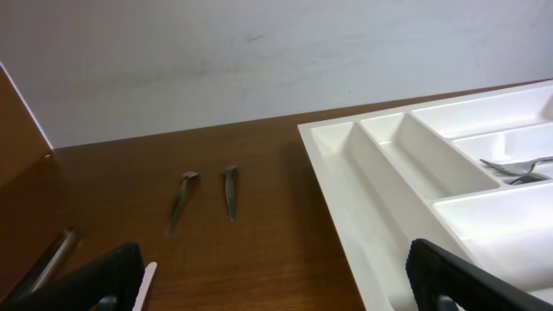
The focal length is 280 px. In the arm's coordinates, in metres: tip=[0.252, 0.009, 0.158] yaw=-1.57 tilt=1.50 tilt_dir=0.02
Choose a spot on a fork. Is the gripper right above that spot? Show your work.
Fork: pixel (519, 168)
Where the gripper would land: below the picture
Gap right in the picture ≈ 0.291 m
Gap up in the picture ≈ 0.238 m
Picture right, in the arm's axes = (cos(yaw), sin(yaw)) = (cos(-1.57), sin(-1.57)) = (0.001, -1.000)
Picture up, in the arm's axes = (-sin(yaw), cos(yaw)) = (1.000, 0.001)
Move = gap right · picture right + gap up · picture up = 0.291 · (0.001, -1.000) + 0.238 · (1.000, 0.001) = (0.238, -0.291) m
Target = tip + move = (0.252, 0.009) + (0.238, -0.291) = (0.490, -0.282) m
Length of the move = √(0.238² + (-0.291)²) = 0.376 m
Lined up (within 0.02 m)? 0.376 ≥ 0.02, so no
